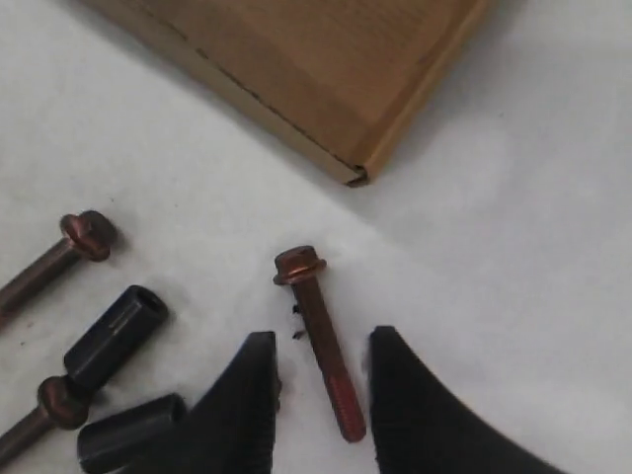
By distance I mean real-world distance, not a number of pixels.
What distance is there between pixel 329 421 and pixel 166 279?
0.084m

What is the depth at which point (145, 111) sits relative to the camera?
0.611 ft

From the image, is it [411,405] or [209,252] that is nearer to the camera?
[411,405]

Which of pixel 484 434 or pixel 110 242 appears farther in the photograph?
pixel 110 242

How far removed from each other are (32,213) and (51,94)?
4.6 centimetres

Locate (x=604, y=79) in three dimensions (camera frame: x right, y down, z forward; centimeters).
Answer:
(11.1, -5.3, 19.1)

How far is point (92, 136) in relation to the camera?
18.5cm

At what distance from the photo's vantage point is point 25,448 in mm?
179

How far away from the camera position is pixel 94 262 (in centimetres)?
18.6

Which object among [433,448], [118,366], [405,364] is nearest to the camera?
[433,448]

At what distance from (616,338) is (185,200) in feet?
0.580

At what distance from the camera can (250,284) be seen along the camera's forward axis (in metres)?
0.188

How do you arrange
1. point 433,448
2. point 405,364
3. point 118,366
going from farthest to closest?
1. point 118,366
2. point 405,364
3. point 433,448

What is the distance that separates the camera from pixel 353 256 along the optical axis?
0.621 feet

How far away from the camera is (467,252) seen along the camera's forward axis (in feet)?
0.624

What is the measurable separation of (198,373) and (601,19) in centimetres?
20.8

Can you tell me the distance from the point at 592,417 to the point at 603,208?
0.270 ft

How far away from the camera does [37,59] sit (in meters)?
0.185

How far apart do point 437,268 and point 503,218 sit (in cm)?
3.2

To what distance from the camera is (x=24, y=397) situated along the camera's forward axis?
186 mm

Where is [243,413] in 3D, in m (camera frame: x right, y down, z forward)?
(-0.013, 0.033, 0.081)

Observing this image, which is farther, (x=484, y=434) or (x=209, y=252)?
(x=209, y=252)

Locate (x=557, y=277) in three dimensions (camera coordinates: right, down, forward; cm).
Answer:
(9.3, 2.4, 19.1)
